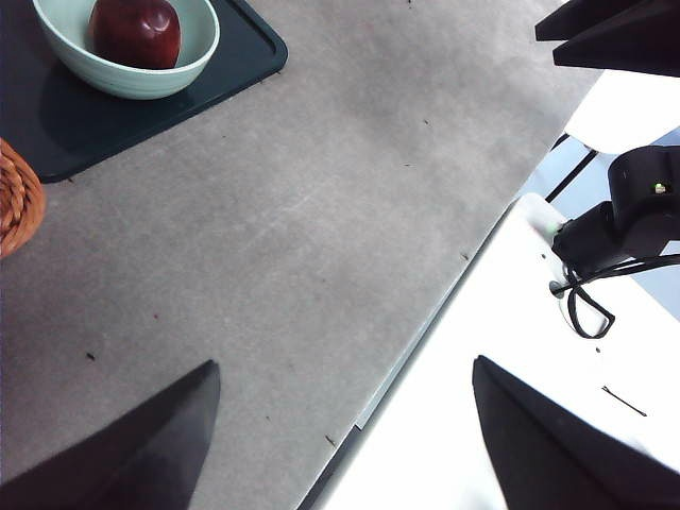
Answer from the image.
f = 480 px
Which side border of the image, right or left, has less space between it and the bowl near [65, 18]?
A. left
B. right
A
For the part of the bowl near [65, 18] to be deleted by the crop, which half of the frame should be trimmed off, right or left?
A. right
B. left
B
